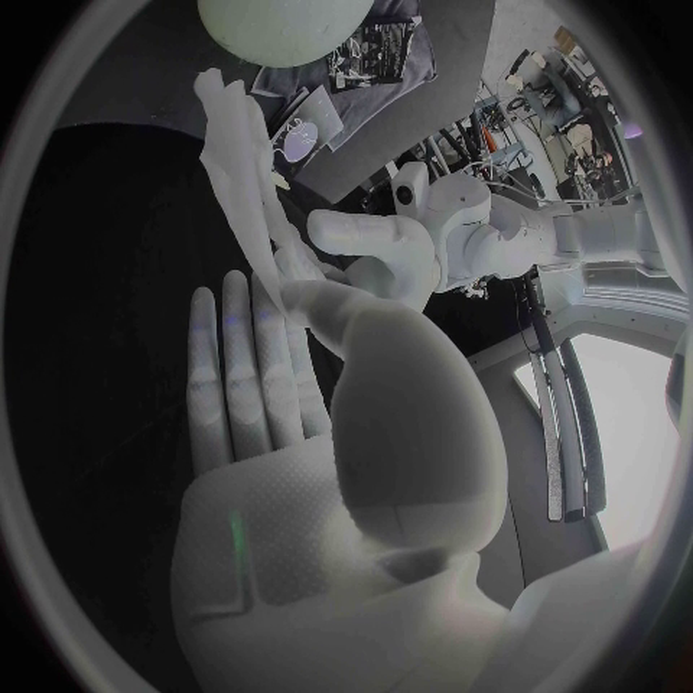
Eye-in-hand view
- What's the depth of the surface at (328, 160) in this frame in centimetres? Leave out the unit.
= 45.1
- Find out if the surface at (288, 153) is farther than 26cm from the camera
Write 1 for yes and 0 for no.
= 1
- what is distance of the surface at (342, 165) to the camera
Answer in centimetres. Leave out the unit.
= 49.3
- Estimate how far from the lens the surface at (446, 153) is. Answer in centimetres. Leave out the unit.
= 106.9
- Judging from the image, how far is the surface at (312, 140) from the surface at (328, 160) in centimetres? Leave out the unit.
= 13.5
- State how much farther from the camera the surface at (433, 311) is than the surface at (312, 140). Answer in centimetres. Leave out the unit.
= 204.2
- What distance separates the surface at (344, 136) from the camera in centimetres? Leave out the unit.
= 37.6
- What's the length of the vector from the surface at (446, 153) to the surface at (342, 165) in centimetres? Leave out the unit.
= 122.6
